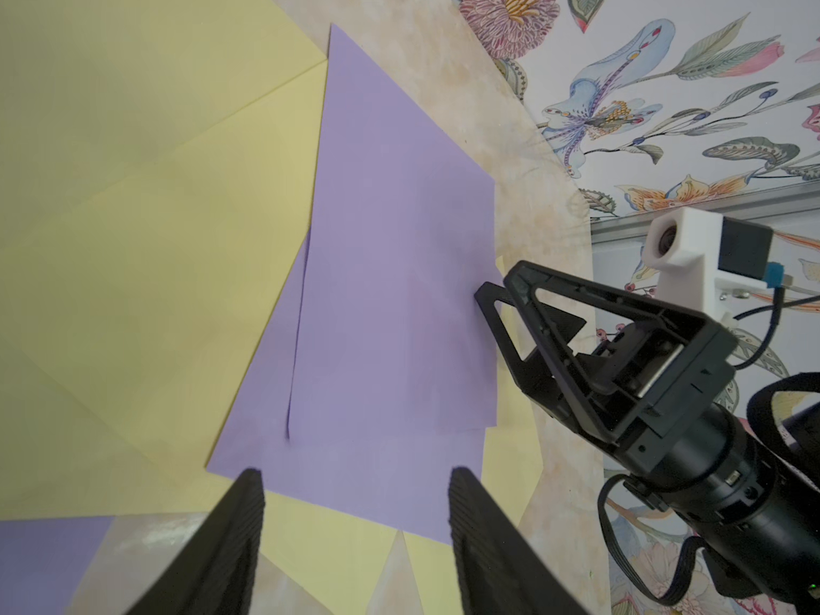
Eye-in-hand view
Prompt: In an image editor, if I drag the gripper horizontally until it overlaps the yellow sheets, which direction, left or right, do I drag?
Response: left

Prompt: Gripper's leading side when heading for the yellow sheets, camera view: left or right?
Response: left

